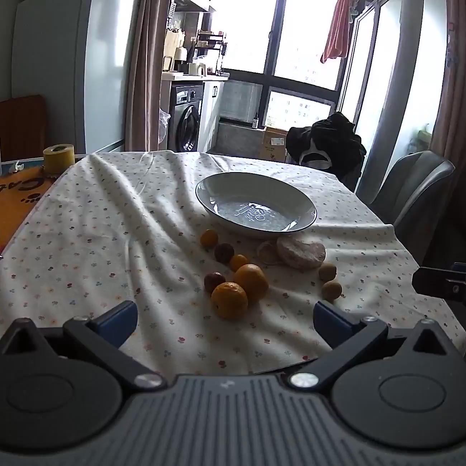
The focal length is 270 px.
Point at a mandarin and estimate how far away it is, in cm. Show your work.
Location: (229, 300)
Endpoints: (222, 283), (238, 319)
Span in the image = √((238 - 222)² + (319 - 283)²) = 39 px
Physical span ≈ 4.1 cm
Distance from the camera = focal length · physical span / span in the image = 270 · 4.1 / 39 = 28.4 cm
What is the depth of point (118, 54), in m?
0.933
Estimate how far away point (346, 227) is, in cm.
46.2
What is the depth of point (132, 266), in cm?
31.6
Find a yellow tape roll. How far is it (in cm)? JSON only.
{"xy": [58, 158], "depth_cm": 49.8}
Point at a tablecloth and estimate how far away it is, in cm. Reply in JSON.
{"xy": [93, 251], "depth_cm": 32.7}
